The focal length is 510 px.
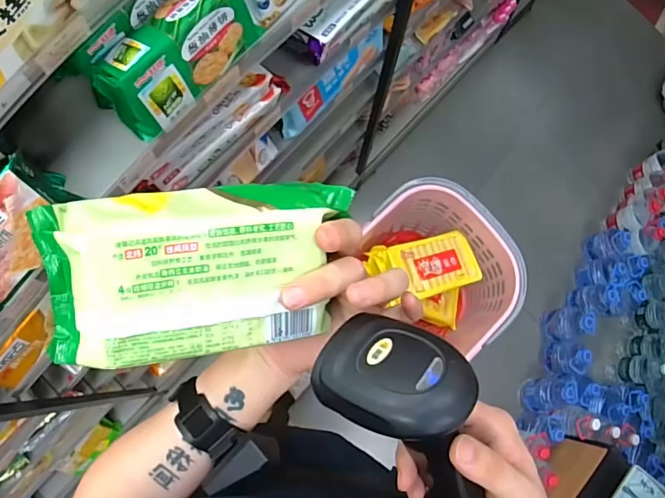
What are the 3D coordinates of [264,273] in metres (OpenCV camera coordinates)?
(-0.040, 0.014, 0.303)

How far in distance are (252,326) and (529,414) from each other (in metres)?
1.46

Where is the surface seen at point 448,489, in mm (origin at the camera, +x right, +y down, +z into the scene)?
(86, 156, 316)

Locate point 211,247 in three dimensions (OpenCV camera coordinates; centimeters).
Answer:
(-6.8, -0.1, 28.2)

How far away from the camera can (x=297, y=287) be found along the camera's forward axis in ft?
1.00

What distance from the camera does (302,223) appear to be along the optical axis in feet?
1.00

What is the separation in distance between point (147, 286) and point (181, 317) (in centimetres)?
2.9

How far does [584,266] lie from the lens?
1.62 m

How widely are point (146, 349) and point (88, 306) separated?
0.140ft

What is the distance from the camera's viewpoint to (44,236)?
270mm

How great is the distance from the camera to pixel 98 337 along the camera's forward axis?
0.883 ft

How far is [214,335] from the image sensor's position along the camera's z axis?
0.30 metres

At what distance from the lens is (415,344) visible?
0.951ft

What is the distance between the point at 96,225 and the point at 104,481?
257mm

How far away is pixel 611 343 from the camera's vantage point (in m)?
1.68

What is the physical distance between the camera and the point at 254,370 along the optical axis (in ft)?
1.30
